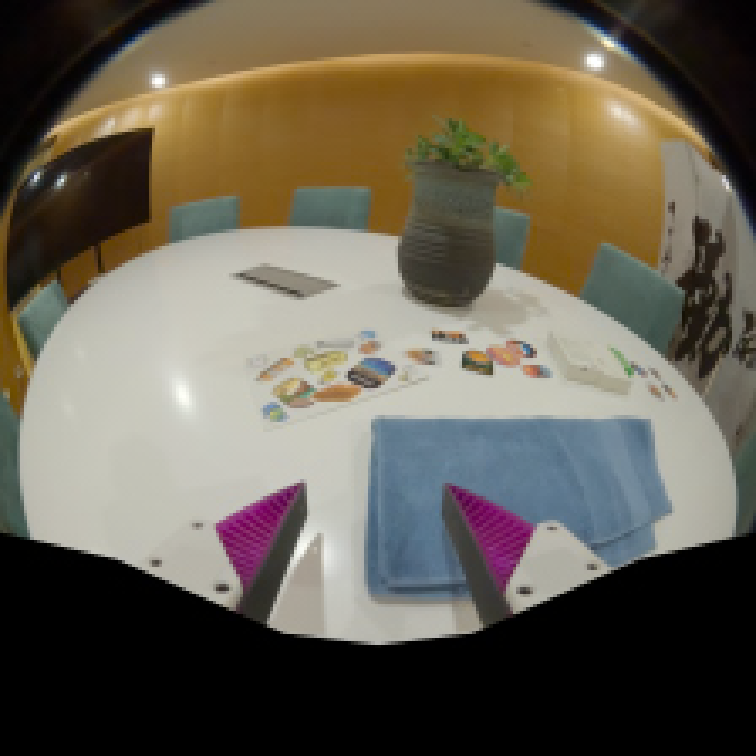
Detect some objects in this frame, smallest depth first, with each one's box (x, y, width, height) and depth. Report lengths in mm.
- blue towel: [364, 418, 308, 183], 237 mm
- colorful sticker: [263, 402, 24, 20], 313 mm
- colorful sticker: [273, 378, 41, 30], 337 mm
- sticker sheet: [246, 331, 189, 98], 347 mm
- green plant: [405, 118, 125, 74], 356 mm
- colorful sticker: [348, 358, 47, 30], 380 mm
- colorful sticker: [462, 351, 31, 24], 414 mm
- colorful sticker: [405, 348, 37, 16], 419 mm
- colorful sticker: [486, 344, 34, 24], 437 mm
- dark ceramic vase: [398, 162, 102, 145], 478 mm
- teal chair: [493, 206, 37, 64], 1212 mm
- teal chair: [169, 196, 71, 47], 1350 mm
- teal chair: [290, 186, 81, 44], 1470 mm

